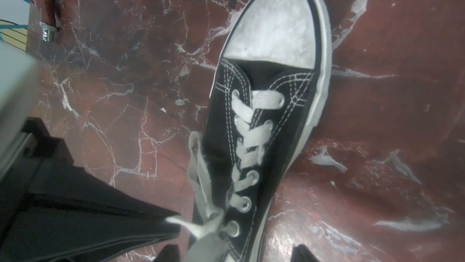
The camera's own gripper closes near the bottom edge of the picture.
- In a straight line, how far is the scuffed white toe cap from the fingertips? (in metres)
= 0.12
